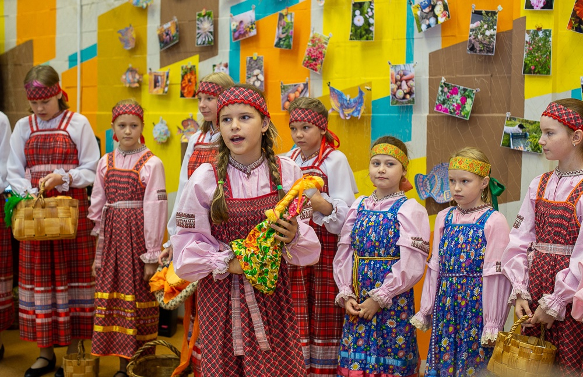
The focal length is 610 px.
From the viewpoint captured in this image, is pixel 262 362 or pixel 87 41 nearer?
pixel 262 362

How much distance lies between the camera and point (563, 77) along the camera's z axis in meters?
3.60

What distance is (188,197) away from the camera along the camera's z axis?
239 centimetres

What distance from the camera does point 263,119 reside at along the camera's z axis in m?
2.54

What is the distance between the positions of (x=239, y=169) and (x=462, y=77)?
202 centimetres

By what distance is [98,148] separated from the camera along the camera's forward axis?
14.3ft

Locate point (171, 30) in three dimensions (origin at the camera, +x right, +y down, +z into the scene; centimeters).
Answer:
(-100, -132, 510)

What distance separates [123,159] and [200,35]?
1464 mm

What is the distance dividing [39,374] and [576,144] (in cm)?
362

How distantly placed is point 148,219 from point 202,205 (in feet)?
5.11

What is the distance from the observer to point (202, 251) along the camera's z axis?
2.34 metres

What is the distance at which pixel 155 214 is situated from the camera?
385cm

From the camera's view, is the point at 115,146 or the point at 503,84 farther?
the point at 115,146

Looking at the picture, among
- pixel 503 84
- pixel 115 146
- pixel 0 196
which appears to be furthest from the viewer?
pixel 115 146

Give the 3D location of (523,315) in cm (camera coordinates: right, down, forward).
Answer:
(105, 58, 277)

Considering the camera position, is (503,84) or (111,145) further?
(111,145)

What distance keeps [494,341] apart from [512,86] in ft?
5.39

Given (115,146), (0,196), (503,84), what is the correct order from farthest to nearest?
1. (115,146)
2. (0,196)
3. (503,84)

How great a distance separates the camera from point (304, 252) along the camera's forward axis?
7.98 ft

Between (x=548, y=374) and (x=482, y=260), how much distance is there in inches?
25.7

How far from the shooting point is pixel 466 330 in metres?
3.00

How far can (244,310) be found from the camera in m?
2.36

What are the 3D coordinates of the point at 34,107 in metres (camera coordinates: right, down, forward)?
(-1.76, -0.55, 4.19)
